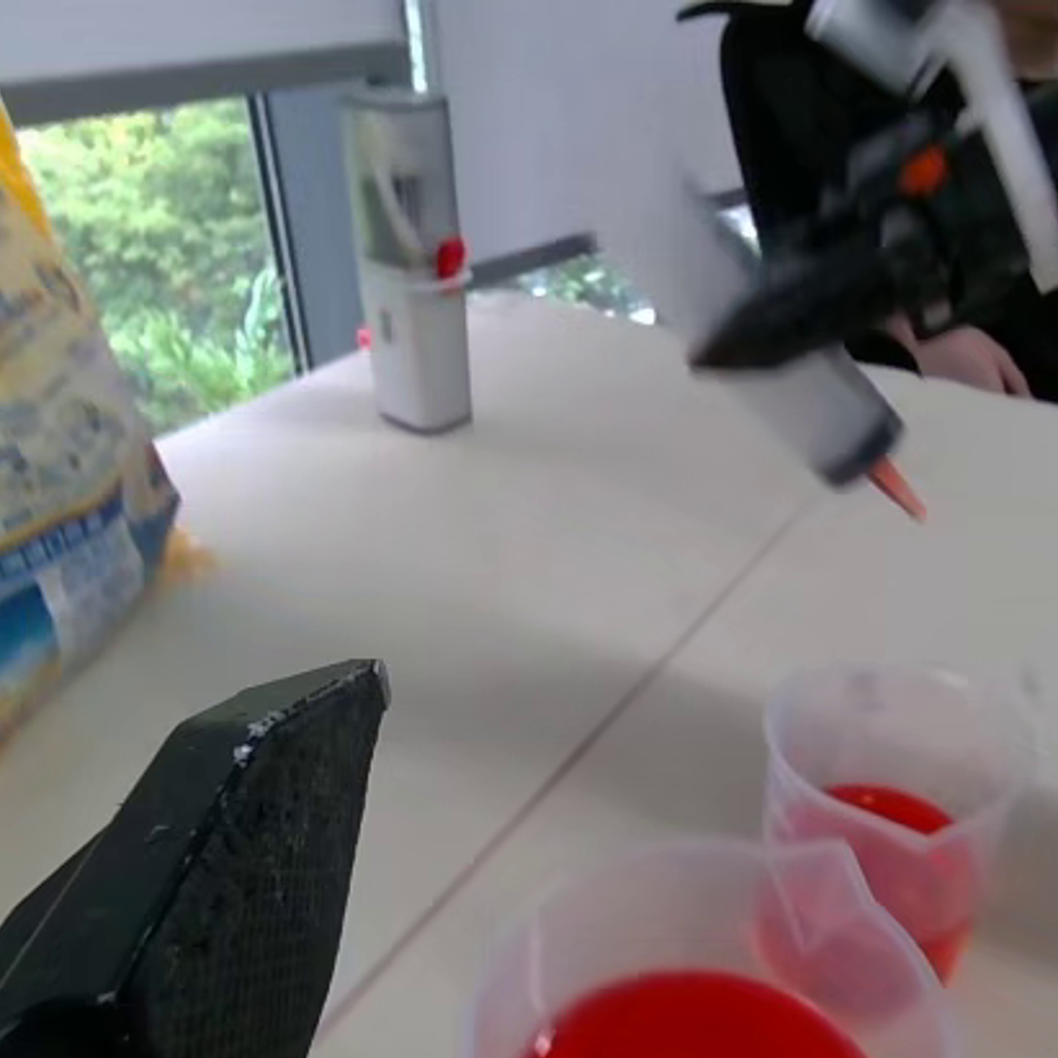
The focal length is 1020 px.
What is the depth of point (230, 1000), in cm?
6.7
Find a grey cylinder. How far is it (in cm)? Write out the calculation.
Location: (408, 256)
Endpoints: (362, 267), (467, 256)
Apparent span = sqrt((467 - 362)**2 + (267 - 256)**2) = 106 px
Real span ~ 6.1 cm
Distance from the camera = focal length * real span / apparent span = 1020 * 6.1 / 106 = 58.7 cm
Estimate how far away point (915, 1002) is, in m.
0.212
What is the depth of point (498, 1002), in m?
0.222
